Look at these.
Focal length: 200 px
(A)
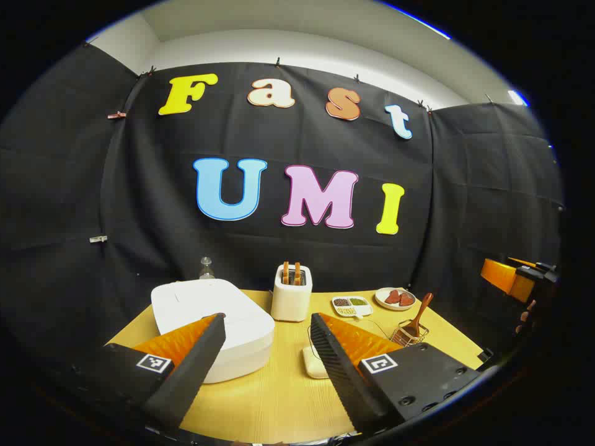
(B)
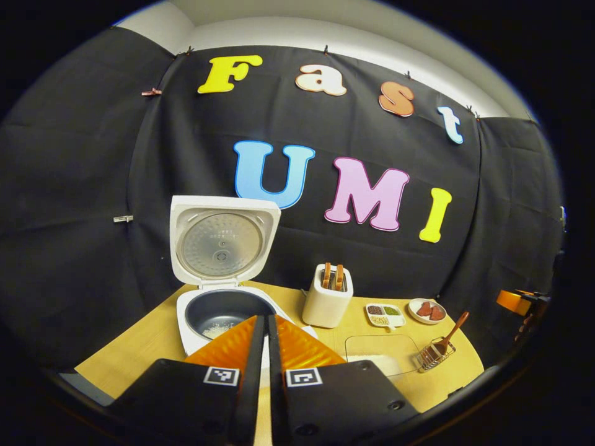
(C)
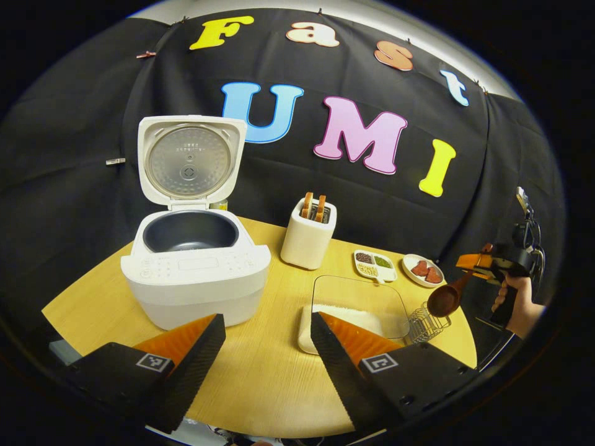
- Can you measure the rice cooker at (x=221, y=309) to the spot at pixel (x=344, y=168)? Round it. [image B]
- 72 centimeters.
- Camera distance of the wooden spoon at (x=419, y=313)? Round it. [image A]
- 44 centimeters.
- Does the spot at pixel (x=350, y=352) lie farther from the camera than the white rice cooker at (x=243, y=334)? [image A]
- No.
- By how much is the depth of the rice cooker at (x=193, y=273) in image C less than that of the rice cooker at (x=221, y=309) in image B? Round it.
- 22 centimeters.
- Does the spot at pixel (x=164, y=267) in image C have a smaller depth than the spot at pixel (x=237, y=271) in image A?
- Yes.
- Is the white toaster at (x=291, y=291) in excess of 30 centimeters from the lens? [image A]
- Yes.
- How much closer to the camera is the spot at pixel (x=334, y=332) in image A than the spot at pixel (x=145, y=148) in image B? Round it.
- 54 centimeters.
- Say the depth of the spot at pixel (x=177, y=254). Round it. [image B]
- 37 centimeters.
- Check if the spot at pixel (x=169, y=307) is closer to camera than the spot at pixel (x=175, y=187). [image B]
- Yes.
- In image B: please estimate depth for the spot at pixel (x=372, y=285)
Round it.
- 86 centimeters.
